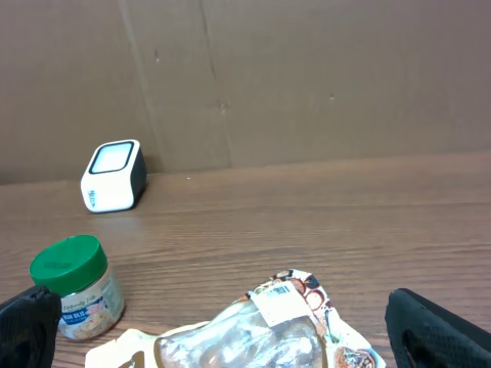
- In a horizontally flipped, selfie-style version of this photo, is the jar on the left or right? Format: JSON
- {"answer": "right"}
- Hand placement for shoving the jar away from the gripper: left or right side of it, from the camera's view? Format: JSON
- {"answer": "right"}
